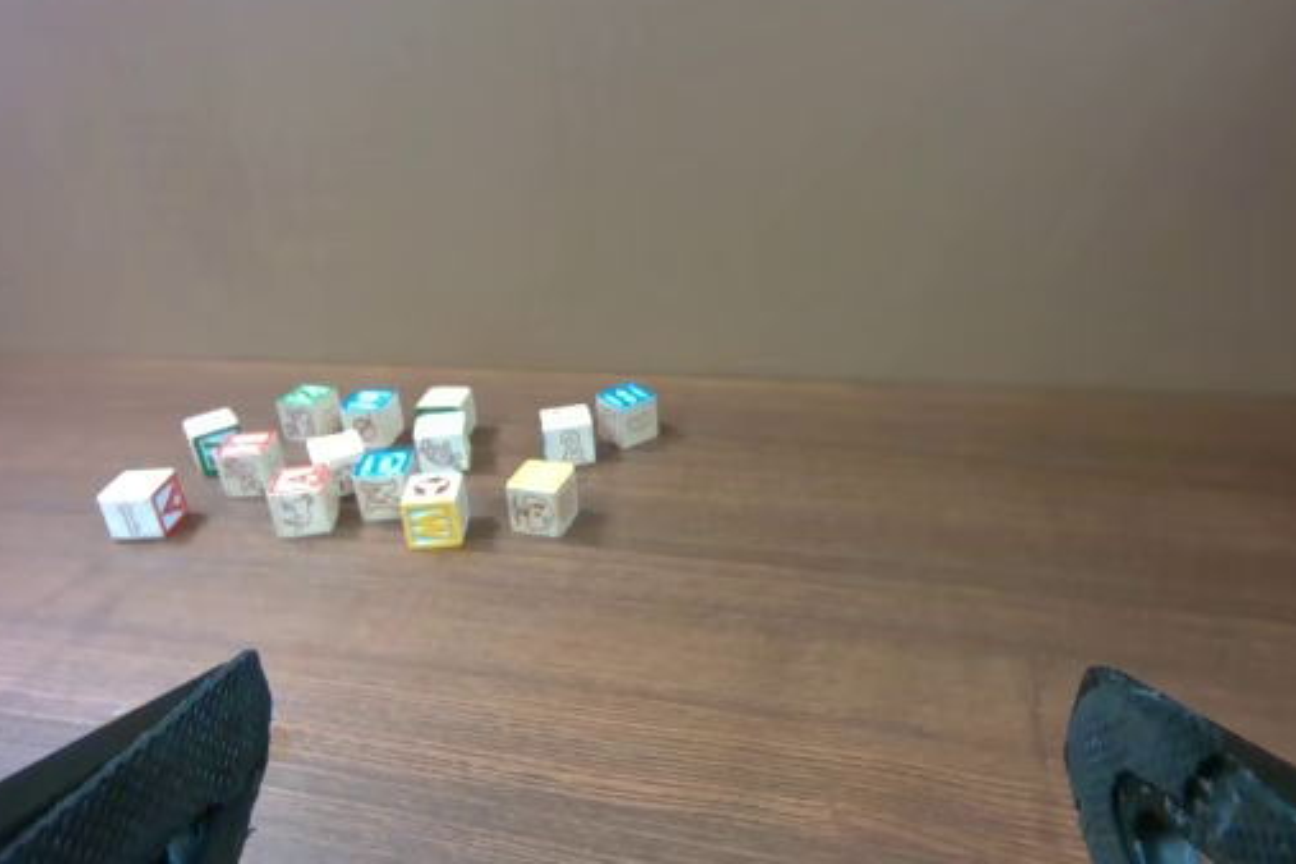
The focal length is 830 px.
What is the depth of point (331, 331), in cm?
70.3
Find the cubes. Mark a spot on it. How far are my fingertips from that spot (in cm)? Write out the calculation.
Where the fingertips would meet: pixel (667, 706), depth: about 9.5 cm
Cubes: pixel (384, 479), depth: about 46.5 cm
Ahead = object depth - fingertip depth = 46.5 - 9.5 = 37.0 cm
Right of the fingertips: about -16.0 cm
Down from the fingertips: about 0.9 cm
Total distance = sqrt(ahead^2 + right^2 + down^2) = sqrt(37.0^2 + (-16.0)^2 + 0.9^2) = 40.3 cm
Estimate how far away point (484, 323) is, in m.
0.671
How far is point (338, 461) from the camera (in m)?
0.487
